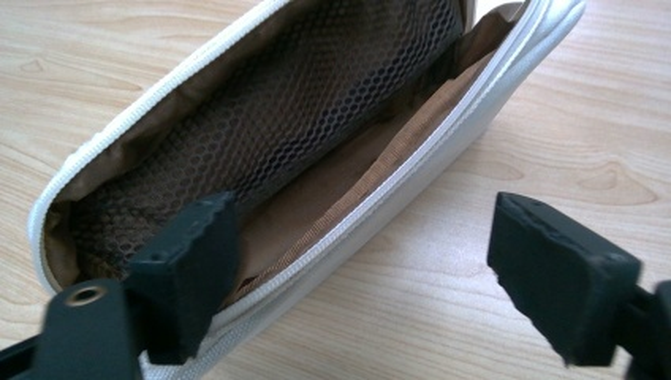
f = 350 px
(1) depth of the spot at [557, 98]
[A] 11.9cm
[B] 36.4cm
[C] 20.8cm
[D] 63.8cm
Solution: C
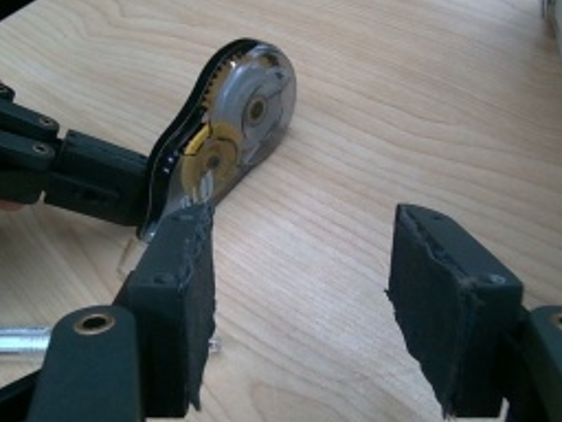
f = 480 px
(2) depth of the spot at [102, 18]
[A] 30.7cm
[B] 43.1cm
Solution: A
